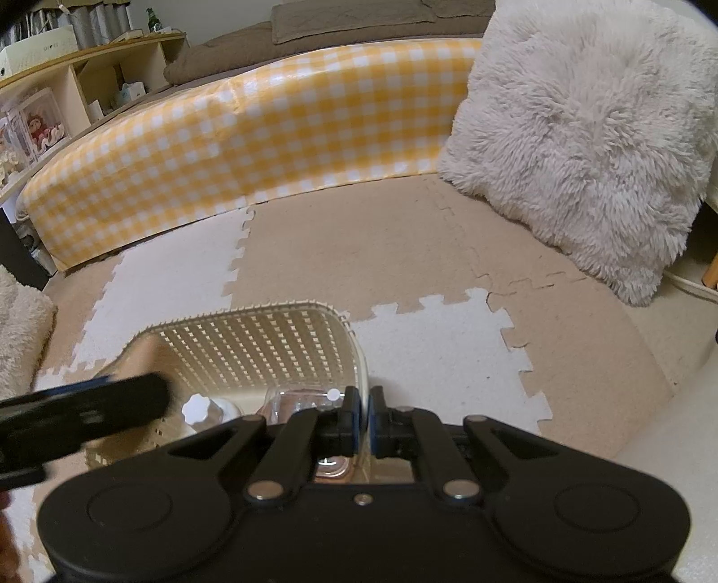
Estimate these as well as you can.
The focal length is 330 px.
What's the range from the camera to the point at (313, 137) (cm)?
44.7
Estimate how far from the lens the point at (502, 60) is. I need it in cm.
29.3
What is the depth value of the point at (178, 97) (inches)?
15.1
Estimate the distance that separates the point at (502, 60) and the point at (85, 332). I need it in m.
0.702
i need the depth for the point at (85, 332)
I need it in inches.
15.3
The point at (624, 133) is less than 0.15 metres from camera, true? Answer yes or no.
No
